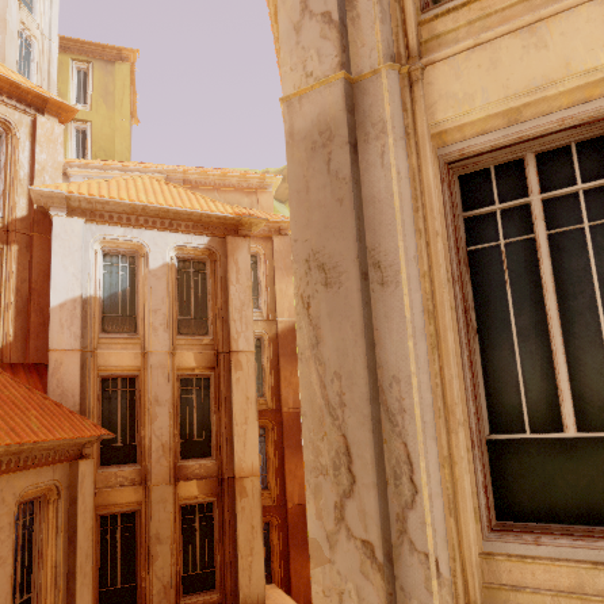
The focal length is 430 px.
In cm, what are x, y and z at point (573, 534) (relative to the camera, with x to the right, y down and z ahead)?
(163, 141, 257)

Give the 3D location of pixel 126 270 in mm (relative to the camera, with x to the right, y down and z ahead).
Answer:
(-5511, -937, 13375)

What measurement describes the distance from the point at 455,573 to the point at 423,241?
2157 mm

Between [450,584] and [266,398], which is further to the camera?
[266,398]

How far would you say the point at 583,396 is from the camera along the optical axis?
283cm

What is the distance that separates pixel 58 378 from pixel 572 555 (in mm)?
11902

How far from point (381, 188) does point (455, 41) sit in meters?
1.26

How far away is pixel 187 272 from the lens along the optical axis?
14.2m

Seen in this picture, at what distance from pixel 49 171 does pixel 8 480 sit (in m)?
9.76

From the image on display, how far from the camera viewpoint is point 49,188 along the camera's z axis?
12.0m

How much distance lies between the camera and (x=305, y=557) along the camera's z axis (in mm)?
16230

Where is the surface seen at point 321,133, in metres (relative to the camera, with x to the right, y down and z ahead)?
(0.13, -1.23, 3.42)

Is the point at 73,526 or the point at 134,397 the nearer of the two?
the point at 73,526

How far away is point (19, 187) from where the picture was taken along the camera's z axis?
12.9 m

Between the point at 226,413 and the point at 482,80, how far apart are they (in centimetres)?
1157

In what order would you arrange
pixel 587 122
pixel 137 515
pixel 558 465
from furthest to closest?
pixel 137 515
pixel 587 122
pixel 558 465

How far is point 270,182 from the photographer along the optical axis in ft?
77.7

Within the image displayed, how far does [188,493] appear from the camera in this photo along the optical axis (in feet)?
39.6

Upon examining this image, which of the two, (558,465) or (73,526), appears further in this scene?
(73,526)

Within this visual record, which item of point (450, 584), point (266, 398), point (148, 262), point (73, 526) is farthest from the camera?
point (266, 398)

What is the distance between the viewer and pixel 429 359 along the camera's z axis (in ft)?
9.59

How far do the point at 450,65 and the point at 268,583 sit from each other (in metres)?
18.4

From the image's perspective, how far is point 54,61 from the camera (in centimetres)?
2166
